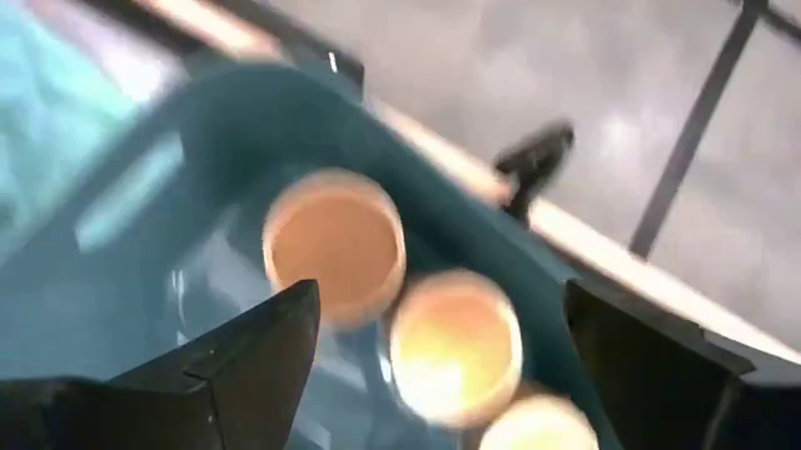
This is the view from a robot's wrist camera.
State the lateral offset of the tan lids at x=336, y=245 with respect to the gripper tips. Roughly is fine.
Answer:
0.04 meters to the left
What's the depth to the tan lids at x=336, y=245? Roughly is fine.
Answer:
0.17 meters
